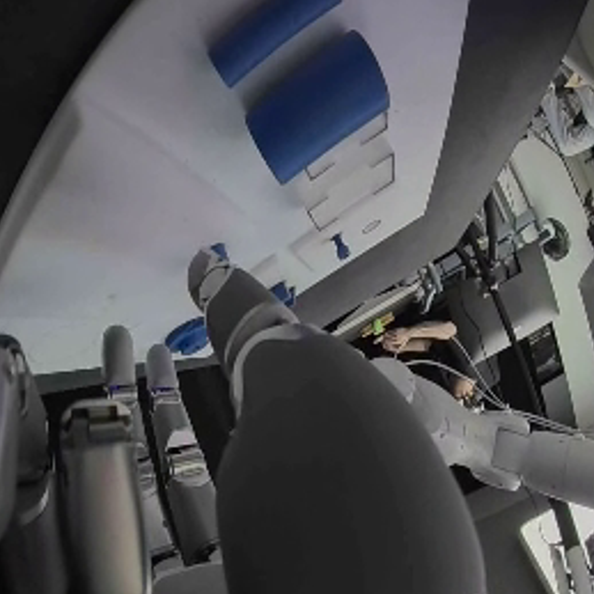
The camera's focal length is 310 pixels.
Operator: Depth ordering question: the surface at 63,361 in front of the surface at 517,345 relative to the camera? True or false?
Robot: True.
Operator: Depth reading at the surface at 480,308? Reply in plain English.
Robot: Approximately 1426 mm.
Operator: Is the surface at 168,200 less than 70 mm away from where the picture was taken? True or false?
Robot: False.
